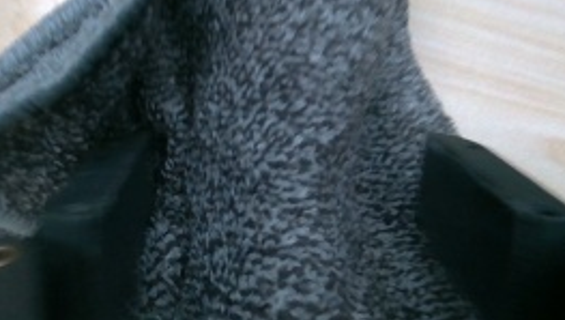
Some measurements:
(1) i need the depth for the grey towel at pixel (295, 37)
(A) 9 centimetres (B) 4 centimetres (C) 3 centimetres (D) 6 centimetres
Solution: (A) 9 centimetres
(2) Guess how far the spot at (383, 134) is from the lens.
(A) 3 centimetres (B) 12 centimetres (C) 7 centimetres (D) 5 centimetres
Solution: (B) 12 centimetres
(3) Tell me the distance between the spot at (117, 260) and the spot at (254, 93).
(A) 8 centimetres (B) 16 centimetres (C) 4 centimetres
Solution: (C) 4 centimetres
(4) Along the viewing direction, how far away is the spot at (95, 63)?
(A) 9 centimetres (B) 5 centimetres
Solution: (A) 9 centimetres
